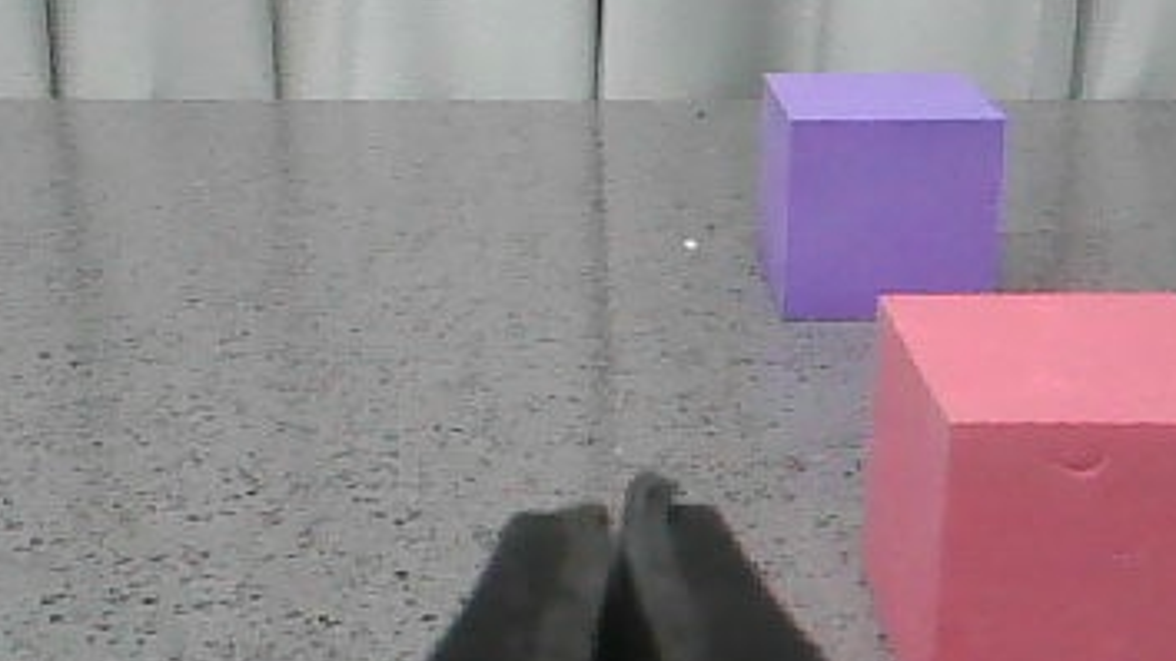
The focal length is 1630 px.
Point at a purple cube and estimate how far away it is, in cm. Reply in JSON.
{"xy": [885, 164], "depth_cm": 45.9}
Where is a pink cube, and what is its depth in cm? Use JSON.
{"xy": [1084, 470], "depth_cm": 27.1}
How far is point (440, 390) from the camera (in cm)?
42.6
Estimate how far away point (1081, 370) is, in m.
0.29
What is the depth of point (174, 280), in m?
0.50
